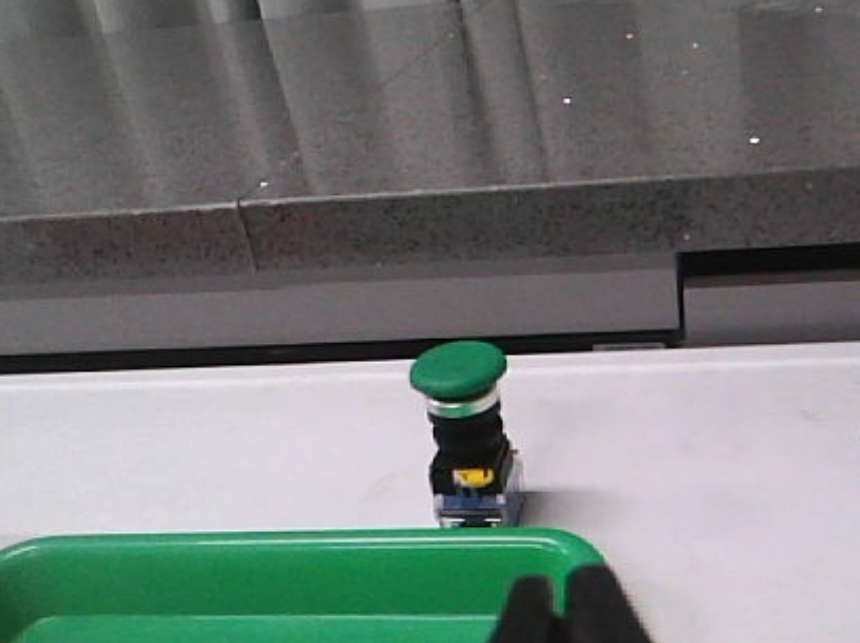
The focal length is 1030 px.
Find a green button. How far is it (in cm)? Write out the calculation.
Pixel: (459, 370)
Edge pixels: (411, 370), (503, 370)
Apparent span = 503 - 411 = 92 px
Physical span ≈ 3.6 cm
Depth = focal length × physical span / apparent span = 1030 × 3.6 / 92 = 40.3 cm
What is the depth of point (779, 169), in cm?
49.4
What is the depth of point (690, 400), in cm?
50.6
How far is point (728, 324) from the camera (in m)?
0.555
